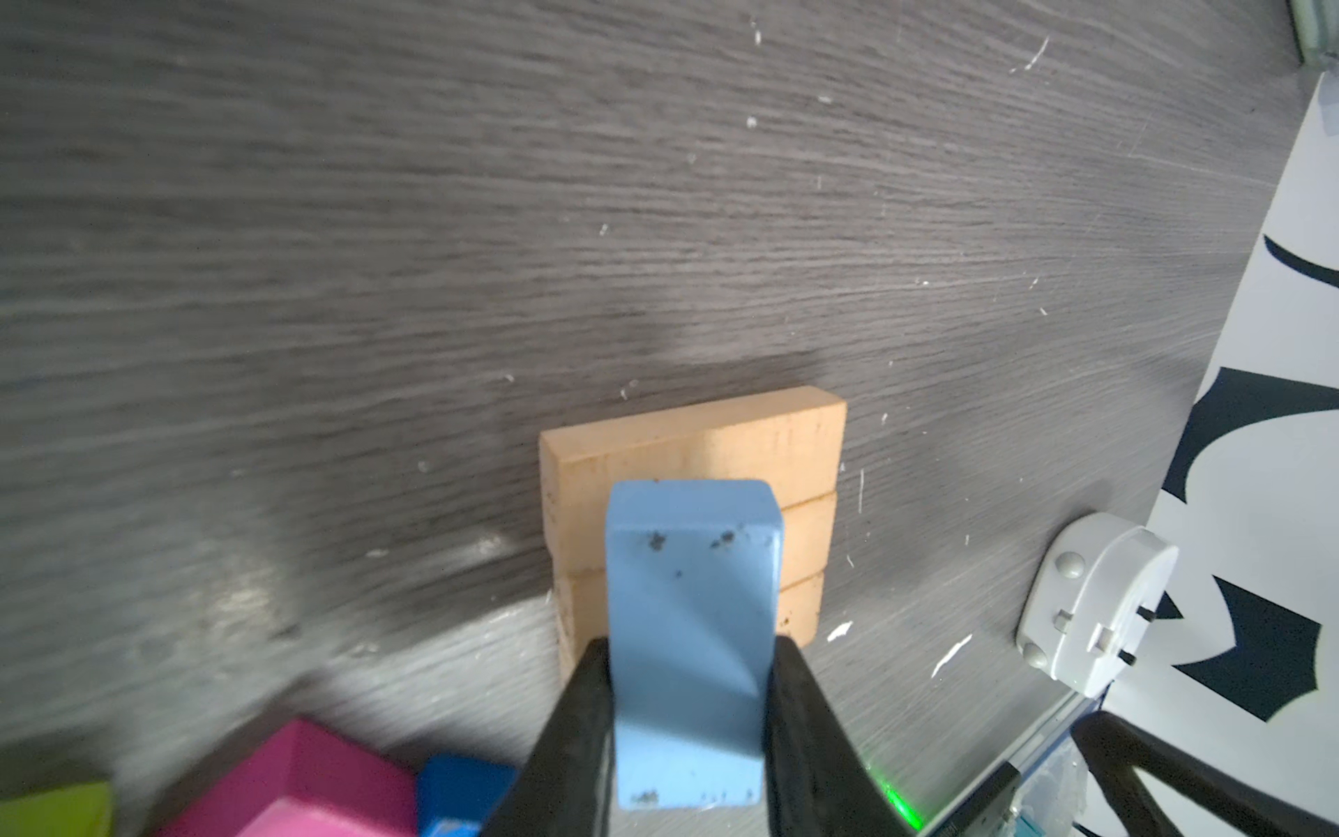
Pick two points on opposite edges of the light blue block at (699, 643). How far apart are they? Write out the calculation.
Real size ≈ 2.8 cm
Opposite edges: (609, 645), (774, 642)
Size in pixels = sqrt((774 - 609)^2 + (645 - 642)^2) = 165 px
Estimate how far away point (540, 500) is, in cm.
9.8
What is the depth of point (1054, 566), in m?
0.268
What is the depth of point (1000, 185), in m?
0.149
